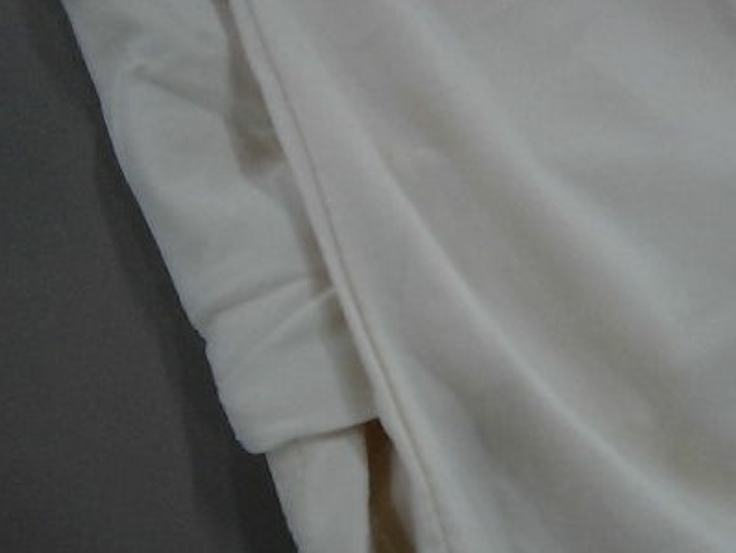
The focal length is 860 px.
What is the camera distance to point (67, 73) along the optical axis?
0.186m

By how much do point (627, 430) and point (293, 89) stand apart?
0.095m

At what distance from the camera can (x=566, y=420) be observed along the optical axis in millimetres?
161

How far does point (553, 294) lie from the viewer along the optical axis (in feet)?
0.561

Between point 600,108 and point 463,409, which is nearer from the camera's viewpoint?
point 463,409

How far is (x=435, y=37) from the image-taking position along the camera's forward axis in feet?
0.602

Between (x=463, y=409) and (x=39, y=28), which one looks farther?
(x=39, y=28)

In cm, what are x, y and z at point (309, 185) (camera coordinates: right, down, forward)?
(-1.1, -1.7, 17.0)

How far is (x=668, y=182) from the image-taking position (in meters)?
0.178

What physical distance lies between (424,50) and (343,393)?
0.242ft

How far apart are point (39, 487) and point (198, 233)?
56 millimetres

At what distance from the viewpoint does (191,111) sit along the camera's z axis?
0.175 m

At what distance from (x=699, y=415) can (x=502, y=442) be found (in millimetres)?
42

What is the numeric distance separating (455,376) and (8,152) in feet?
0.328

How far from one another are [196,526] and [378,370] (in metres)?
0.047

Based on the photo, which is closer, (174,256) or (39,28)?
(174,256)

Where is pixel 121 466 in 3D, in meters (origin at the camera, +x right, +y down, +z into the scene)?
(-0.047, 0.037, 0.169)

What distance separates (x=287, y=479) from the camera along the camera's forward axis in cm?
15.5

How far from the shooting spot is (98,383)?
17.2 cm

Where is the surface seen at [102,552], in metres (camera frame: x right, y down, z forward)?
(-0.050, 0.052, 0.165)

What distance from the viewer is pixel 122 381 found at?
172 millimetres
